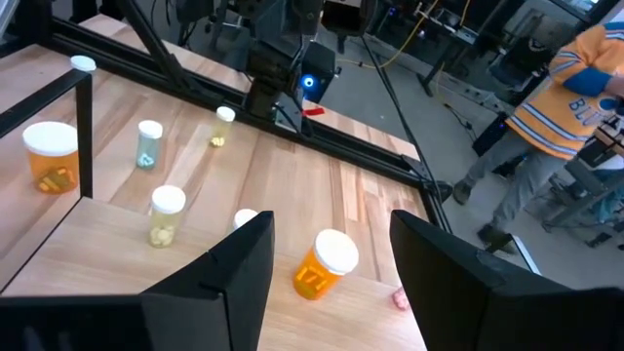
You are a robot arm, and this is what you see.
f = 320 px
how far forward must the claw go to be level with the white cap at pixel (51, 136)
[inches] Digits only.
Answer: 8
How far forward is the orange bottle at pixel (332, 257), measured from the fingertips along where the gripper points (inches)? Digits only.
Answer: 6
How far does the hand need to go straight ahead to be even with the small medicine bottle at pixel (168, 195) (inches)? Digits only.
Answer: 6
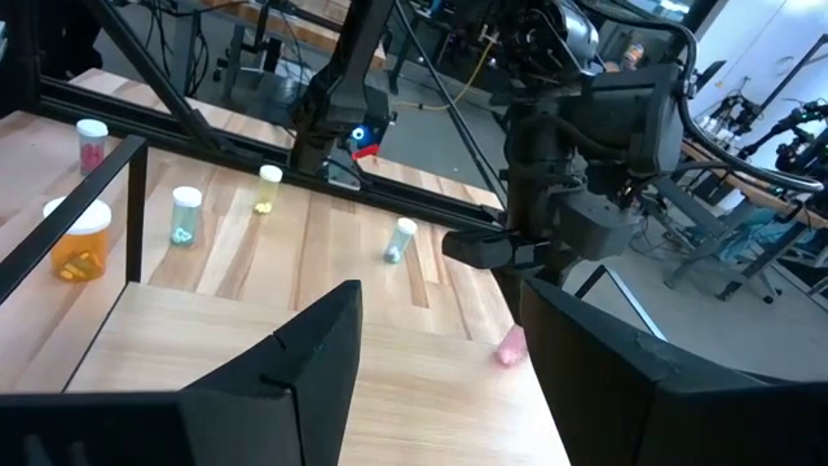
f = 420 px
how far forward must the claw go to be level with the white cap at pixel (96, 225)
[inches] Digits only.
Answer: 9
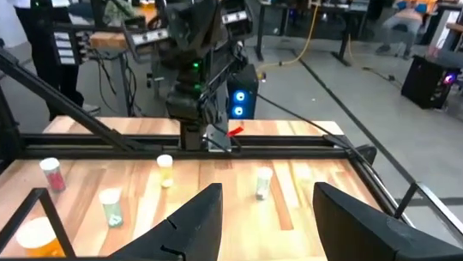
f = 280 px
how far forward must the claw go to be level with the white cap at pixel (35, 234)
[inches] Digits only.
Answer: 8
